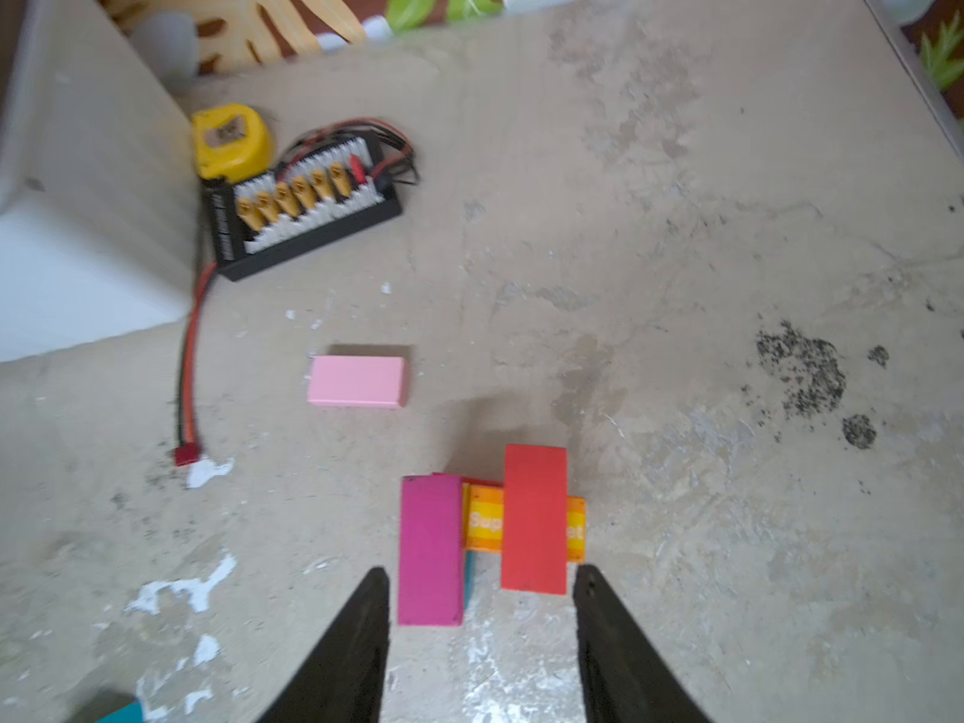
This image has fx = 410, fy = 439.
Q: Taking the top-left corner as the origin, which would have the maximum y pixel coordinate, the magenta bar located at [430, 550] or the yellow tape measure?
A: the magenta bar
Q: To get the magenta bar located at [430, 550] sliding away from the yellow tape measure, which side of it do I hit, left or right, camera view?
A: left
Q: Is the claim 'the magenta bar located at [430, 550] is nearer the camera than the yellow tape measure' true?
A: yes
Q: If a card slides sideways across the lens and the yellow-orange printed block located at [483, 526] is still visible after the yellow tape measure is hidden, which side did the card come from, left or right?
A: left
